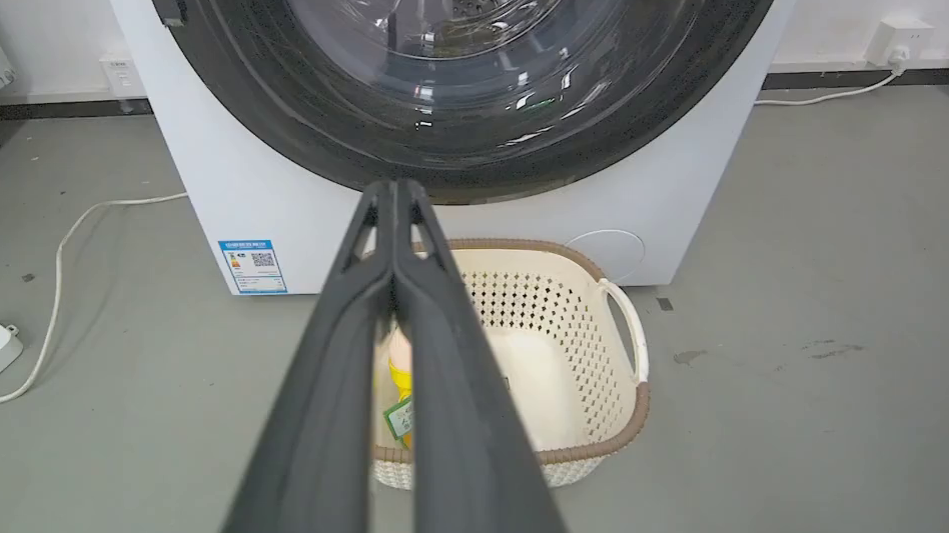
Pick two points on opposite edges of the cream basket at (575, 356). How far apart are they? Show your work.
Actual size ≈ 23.3 cm
Edges: (527, 241), (615, 452)
Size in the image = √((615 - 527)² + (452 - 241)²) = 229 px
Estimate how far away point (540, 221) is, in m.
0.577
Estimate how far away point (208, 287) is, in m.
0.730
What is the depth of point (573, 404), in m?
0.563
